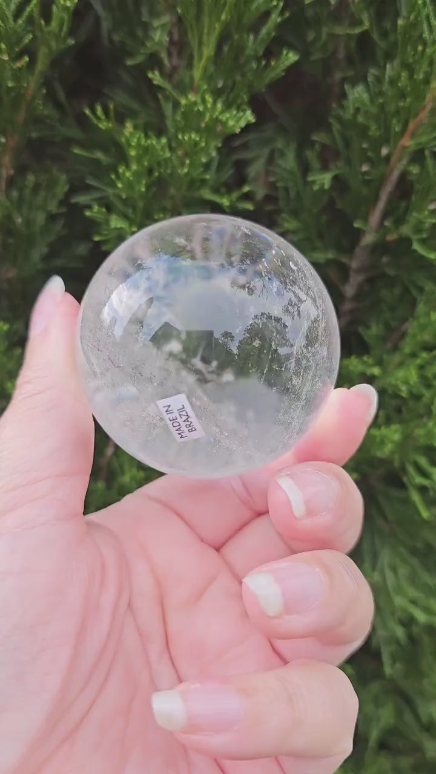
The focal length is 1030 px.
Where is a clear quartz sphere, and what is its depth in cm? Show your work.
Pixel: (206, 345)
Edges: (194, 215), (217, 475)
Span in the image = √((217 - 194)² + (475 - 215)²) = 261 px
Physical span ≈ 5.8 cm
Depth = focal length × physical span / span in the image = 1030 × 5.8 / 261 = 22.9 cm
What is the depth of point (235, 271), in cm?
22.8
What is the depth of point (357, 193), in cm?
28.8
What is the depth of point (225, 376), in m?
0.22
